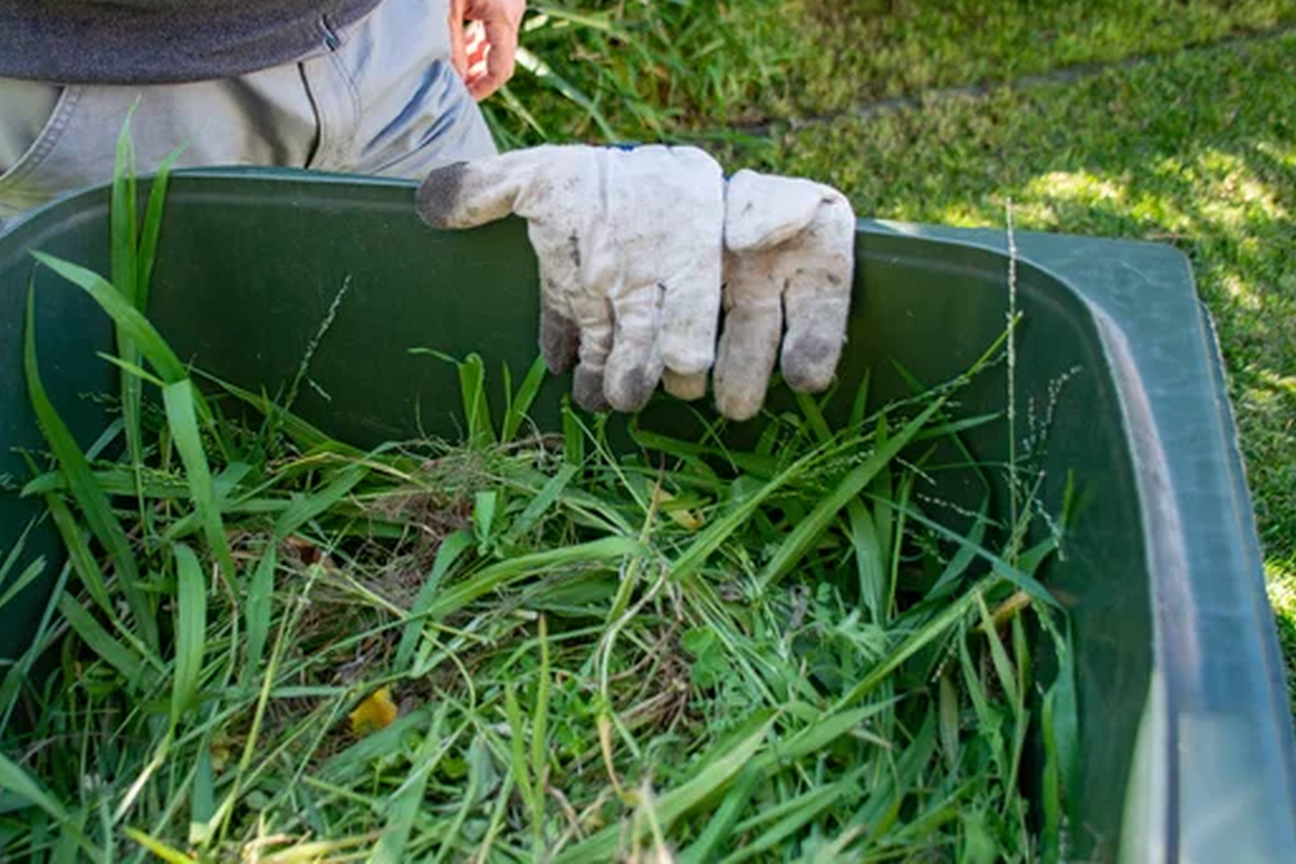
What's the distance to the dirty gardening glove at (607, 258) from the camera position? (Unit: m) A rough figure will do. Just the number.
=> 1.3
